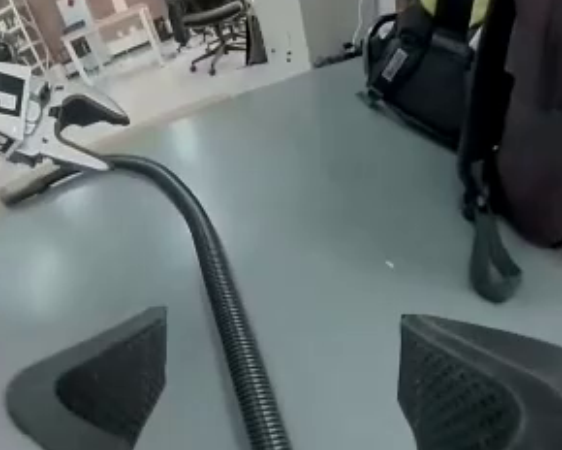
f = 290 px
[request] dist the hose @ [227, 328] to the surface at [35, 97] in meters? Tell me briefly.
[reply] 0.36 m or so.
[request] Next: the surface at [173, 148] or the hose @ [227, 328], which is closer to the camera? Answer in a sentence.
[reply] Pretty sure it's the hose @ [227, 328].
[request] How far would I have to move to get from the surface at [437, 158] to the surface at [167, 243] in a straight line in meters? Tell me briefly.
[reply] Close to 0.51 m.
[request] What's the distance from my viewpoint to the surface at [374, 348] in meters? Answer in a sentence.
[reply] The depth is 0.31 m.
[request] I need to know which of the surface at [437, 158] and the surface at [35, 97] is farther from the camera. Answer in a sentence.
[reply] My answer is the surface at [437, 158].
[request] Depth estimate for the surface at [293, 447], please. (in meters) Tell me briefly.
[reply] Somewhere near 0.26 m.
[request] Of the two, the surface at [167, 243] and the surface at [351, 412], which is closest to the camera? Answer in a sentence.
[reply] The surface at [351, 412] is in front.
